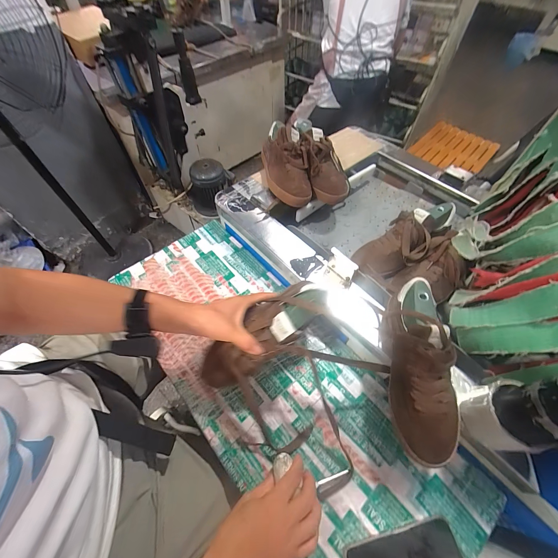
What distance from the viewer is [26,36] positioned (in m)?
0.793

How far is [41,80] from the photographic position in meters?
0.869

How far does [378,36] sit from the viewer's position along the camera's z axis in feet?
3.495

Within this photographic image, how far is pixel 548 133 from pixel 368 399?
0.617 m

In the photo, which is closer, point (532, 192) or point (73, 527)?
point (73, 527)

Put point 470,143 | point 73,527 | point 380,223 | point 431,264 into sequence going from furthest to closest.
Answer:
point 470,143 > point 380,223 > point 431,264 > point 73,527

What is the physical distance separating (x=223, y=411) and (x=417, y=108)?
1833mm

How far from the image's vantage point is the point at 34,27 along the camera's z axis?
2.617 feet

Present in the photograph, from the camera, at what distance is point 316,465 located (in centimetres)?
44.6

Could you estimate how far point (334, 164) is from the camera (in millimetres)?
679

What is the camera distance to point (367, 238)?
2.264ft

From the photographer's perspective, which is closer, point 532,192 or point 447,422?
point 447,422

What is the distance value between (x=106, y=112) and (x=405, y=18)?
4.639 ft

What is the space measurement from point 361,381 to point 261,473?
0.792 ft

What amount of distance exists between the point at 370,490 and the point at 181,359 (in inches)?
16.18

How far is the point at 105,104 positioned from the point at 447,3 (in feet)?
5.833

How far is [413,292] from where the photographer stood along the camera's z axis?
425 millimetres

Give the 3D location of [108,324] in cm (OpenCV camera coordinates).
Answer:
(-25.7, 6.9, 39.8)

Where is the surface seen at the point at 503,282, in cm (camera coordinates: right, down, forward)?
(37.4, 0.5, 43.8)

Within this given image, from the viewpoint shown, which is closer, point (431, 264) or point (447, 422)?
point (447, 422)

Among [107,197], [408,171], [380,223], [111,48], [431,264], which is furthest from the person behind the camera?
[107,197]

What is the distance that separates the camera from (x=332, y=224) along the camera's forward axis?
2.418 ft

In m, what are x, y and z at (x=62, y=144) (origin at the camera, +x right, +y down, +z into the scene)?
(-1.029, -0.641, 1.256)
